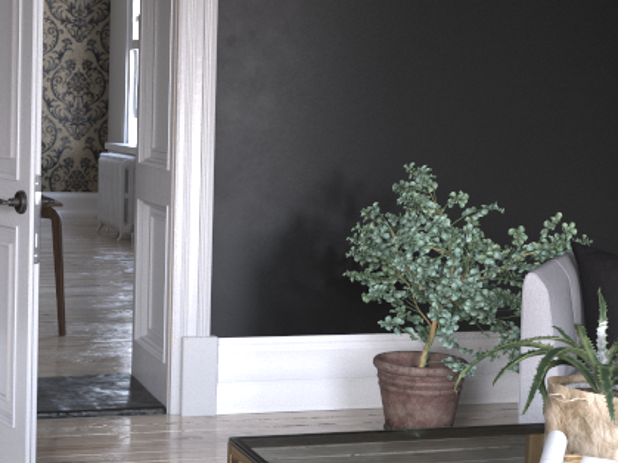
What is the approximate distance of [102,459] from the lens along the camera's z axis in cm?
487

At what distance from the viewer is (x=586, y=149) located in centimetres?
625

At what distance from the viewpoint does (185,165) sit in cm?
555

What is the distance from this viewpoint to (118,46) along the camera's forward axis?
14.1 metres

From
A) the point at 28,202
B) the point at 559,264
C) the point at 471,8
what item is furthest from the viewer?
the point at 471,8

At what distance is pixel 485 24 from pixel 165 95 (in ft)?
4.85

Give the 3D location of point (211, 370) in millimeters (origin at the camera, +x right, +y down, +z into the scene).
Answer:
(-419, 597, 5633)

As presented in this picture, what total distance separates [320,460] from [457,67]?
3392mm

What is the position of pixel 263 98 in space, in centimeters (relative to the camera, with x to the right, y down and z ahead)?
(-20, -58, 565)

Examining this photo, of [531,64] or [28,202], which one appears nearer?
[28,202]

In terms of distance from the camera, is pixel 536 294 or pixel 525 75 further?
pixel 525 75

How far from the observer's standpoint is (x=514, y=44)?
19.9 ft

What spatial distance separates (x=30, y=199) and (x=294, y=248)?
1722mm

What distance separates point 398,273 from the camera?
18.2ft

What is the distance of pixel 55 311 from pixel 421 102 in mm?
3293

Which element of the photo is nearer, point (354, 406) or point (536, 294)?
point (536, 294)

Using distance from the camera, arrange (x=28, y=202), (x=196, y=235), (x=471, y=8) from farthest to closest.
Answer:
(x=471, y=8)
(x=196, y=235)
(x=28, y=202)

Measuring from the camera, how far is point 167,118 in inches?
229

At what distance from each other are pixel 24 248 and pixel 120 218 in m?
8.19

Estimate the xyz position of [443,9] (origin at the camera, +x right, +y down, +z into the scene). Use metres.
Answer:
(0.60, -0.99, 5.92)

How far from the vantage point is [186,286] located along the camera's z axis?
18.4 ft

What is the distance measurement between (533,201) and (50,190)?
29.8ft

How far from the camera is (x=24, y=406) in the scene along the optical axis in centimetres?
437
